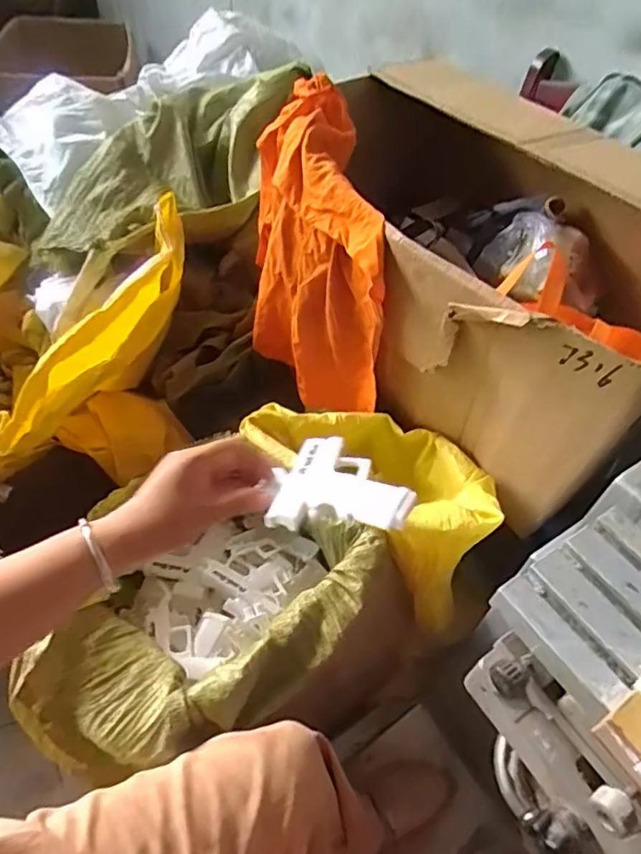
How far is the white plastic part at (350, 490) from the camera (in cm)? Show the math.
Endpoints: (272, 500), (417, 498)
Real size ~ 12.2 cm
Apparent size = sqrt((417 - 272)**2 + (500 - 498)**2) = 145 px
Focal length ~ 570 px
Depth = focal length * real size / apparent size = 570 * 12.2 / 145 = 48.0 cm
